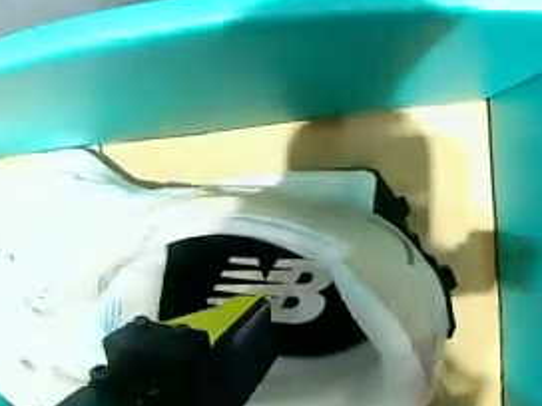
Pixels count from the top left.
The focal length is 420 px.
Operator: distance camera the point at (333, 34)
(A) 2.0 inches
(B) 3.3 inches
(C) 1.3 inches
Robot: B
Operator: Depth reading at the point at (68, 160)?
(A) 5.7 inches
(B) 8.7 inches
Robot: B
Operator: Camera-to-point at (397, 90) range?
(A) 9.6 inches
(B) 5.9 inches
Robot: B
Operator: Which has the lower depth value, the point at (527, 221) or the point at (323, 36)?
(A) the point at (323, 36)
(B) the point at (527, 221)
Robot: A
Operator: What's the range from the camera to the point at (525, 265)?
(A) 1.4 inches
(B) 6.7 inches
(C) 3.1 inches
(D) 14.6 inches
Robot: B
Operator: Checking: how far is the point at (271, 116) from my camera right now?
(A) 7.2 inches
(B) 4.5 inches
(C) 2.8 inches
Robot: A
Operator: Between the point at (527, 221) and the point at (68, 160), how far is it?
(A) 1.3 inches
(B) 2.5 inches
(C) 9.4 inches
(D) 4.9 inches
Robot: C
